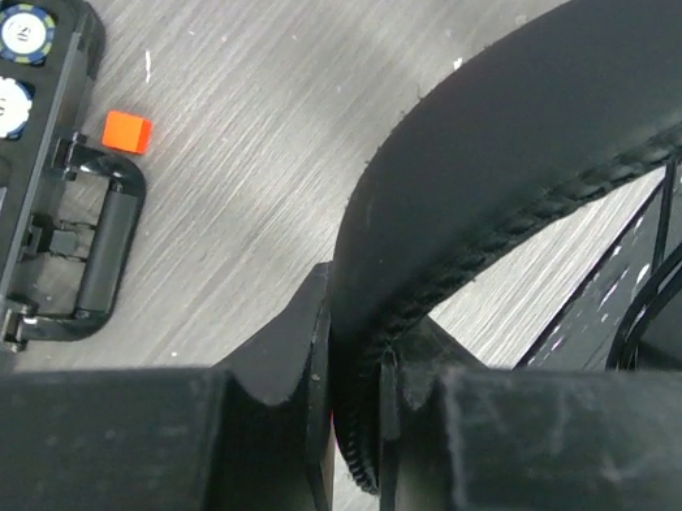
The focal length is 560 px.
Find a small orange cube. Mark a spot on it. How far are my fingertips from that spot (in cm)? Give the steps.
Where the fingertips would meet: pixel (354, 273), depth ≈ 14.9 cm
Small orange cube: pixel (128, 128), depth ≈ 40.4 cm
Ahead = object depth − fingertip depth = 40.4 − 14.9 = 25.5 cm
Right of the fingertips ≈ -16.8 cm
Down from the fingertips ≈ -7.4 cm
Distance = √(ahead² + right² + down²) = √(25.5² + (-16.8)² + (-7.4)²) = 31.4 cm
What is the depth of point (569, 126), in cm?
7.1
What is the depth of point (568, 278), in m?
0.460
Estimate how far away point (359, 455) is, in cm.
10.8
